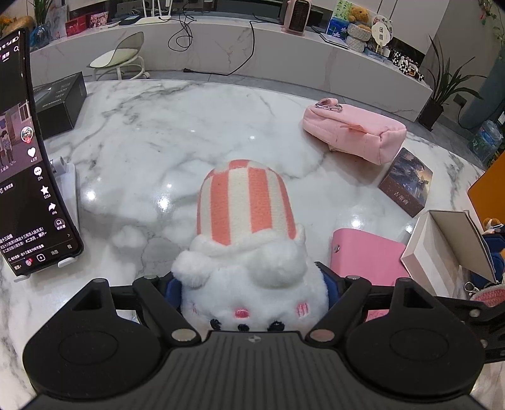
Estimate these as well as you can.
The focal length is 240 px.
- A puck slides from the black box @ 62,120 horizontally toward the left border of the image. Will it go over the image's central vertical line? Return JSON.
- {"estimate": "no"}
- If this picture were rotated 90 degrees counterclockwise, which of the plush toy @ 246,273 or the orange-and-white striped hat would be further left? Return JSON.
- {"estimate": "the orange-and-white striped hat"}
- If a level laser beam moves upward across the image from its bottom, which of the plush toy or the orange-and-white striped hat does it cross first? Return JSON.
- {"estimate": "the plush toy"}
